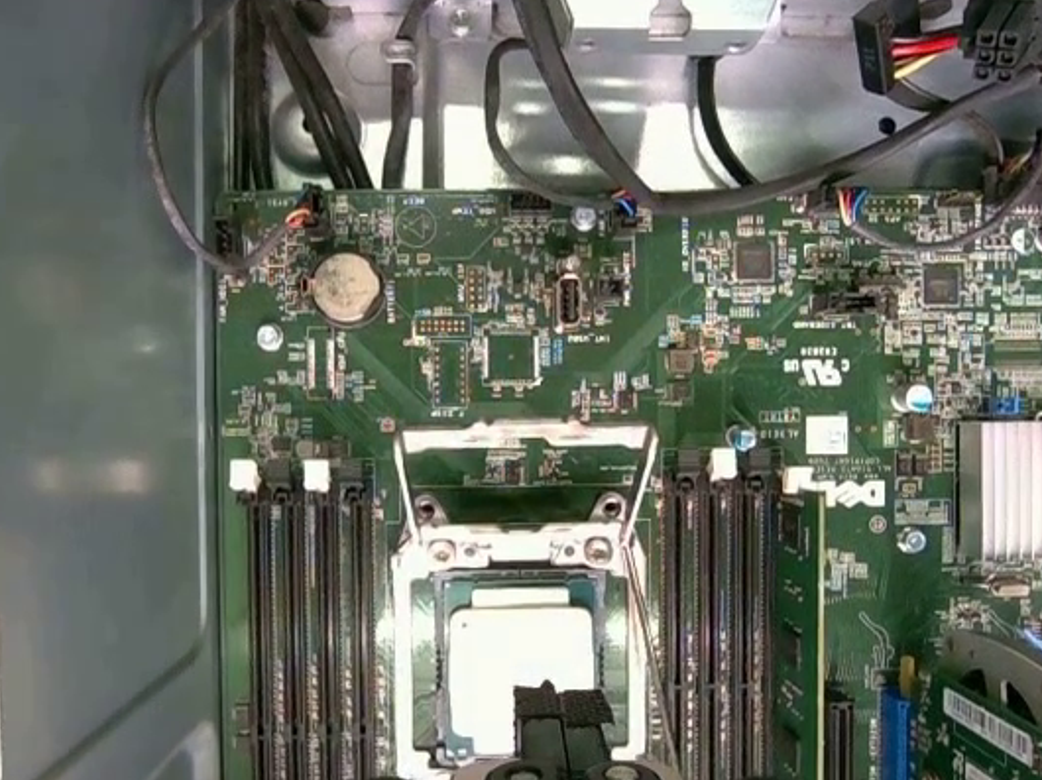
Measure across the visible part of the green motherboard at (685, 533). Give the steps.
Physical size ~ 23.4 cm
Edges: (218, 532), (1002, 535)
Size in the image = sqrt((1002 - 218)**2 + (535 - 532)**2) = 784 px
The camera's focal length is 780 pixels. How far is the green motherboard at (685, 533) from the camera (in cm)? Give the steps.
Depth = focal length * physical size / size in the image = 780 * 23.4 / 784 = 23.3 cm
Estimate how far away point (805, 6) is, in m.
0.25
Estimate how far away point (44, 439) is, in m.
0.15
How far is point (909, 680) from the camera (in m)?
0.23
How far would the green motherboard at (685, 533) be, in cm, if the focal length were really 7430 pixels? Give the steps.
Depth = focal length * physical size / size in the image = 7430 * 23.4 / 784 = 221.8 cm
